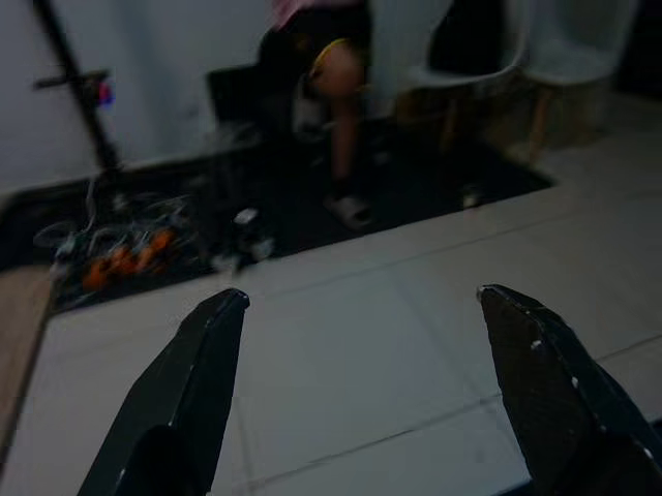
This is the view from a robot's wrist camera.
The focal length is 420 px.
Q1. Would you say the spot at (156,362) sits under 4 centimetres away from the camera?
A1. no

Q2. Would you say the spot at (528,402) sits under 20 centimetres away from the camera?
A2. yes

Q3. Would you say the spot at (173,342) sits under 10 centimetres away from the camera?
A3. yes

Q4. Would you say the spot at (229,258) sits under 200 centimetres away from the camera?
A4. yes

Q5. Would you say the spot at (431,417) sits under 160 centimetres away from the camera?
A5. yes

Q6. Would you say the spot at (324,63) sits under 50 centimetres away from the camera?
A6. no

